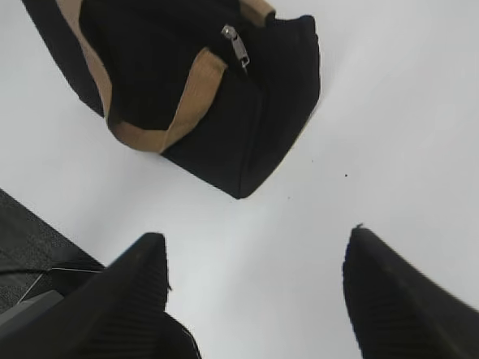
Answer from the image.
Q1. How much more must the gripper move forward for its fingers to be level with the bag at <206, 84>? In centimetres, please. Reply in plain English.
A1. Looking down the gripper's axis, the fingertips are behind the bag at <206, 84> by 21.4 cm.

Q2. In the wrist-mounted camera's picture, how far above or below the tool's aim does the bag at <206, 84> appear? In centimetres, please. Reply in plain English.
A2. In the tool frame, the up-or-down offset from the tool line to the bag at <206, 84> is 1.2 cm up.

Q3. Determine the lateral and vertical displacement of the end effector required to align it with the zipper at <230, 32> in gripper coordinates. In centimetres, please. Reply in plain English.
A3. The in-plane displacement from the gripper axis to the zipper at <230, 32> amounts to 1.6 cm left and 5.0 cm up.

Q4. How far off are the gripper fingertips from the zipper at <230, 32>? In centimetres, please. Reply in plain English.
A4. Straight-line range from the fingertips to the zipper at <230, 32>: 22.2 cm.

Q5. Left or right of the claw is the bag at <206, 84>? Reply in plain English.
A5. To reach the bag at <206, 84>, the hand has to go left.

